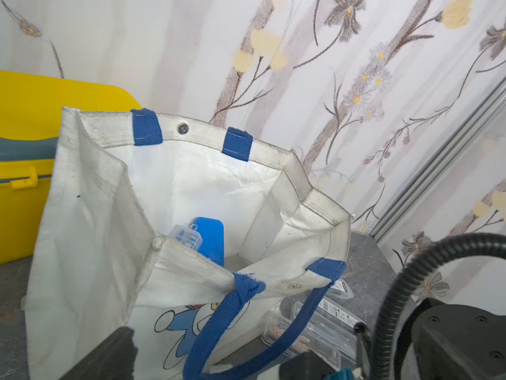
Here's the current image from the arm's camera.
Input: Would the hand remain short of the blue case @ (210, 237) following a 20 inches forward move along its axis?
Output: No.
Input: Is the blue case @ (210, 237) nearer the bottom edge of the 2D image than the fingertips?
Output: No.
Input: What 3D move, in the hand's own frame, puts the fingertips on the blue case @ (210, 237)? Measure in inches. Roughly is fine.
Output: left by 4, down by 6, forward by 10
